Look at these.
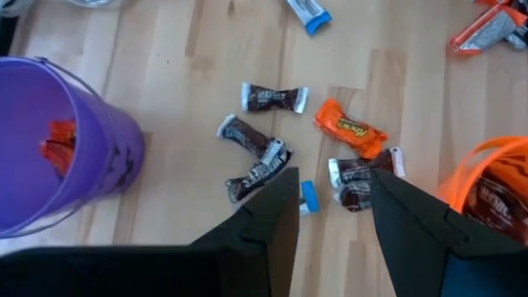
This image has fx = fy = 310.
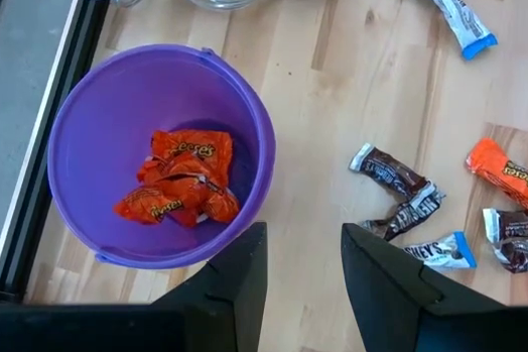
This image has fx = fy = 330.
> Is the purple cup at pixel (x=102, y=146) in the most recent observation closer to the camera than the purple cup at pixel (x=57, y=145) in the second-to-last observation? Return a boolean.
true
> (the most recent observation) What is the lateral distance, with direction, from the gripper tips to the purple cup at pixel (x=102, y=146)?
left by 5.8 inches
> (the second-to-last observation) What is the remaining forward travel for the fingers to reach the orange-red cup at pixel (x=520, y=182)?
7.0 inches
